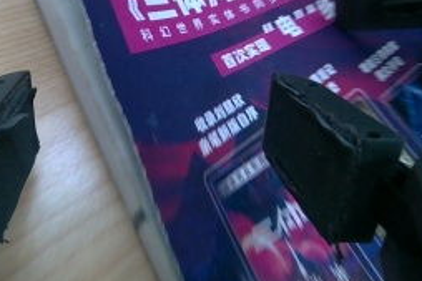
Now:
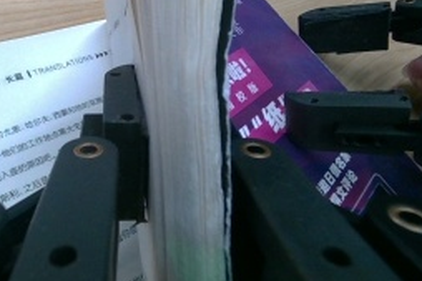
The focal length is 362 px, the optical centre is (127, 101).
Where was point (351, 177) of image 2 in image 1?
[398, 61]
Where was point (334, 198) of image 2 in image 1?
[380, 74]
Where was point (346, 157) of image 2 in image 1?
[394, 46]
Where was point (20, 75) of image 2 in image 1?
out of view
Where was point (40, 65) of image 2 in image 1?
out of view
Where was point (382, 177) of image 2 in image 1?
out of view
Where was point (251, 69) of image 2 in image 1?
out of view
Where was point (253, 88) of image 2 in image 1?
out of view
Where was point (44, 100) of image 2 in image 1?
out of view
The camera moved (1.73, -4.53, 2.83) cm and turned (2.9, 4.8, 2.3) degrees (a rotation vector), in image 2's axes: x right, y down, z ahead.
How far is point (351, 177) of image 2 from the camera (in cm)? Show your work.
In image 1: (398, 61)
Lens distortion: small
Corrected for the turn = (398, 61) rotated by (-2.9, -4.8, -2.3) degrees = (351, 72)
Shift in y = 72 - 177 = -105 px
Pixels from centre = 72 - 101 = -29 px
Depth = (focal length × move down - pixels from centre × move ahead) / shift = (362 × (-4.53) - (-29) × 2.83) / (-105) = (-1639.86 - (-82.07)) / (-105) = -1557.79 / (-105) = 14.8 cm
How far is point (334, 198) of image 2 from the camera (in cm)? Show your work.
In image 1: (380, 74)
Lens distortion: small
Corrected for the turn = (380, 74) rotated by (-2.9, -4.8, -2.3) degrees = (336, 84)
Shift in y = 84 - 198 = -114 px
Pixels from centre = 84 - 101 = -17 px
Depth = (focal length × move down - pixels from centre × move ahead) / shift = (362 × (-4.53) - (-17) × 2.83) / (-114) = (-1639.86 - (-48.11)) / (-114) = -1591.75 / (-114) = 14.0 cm
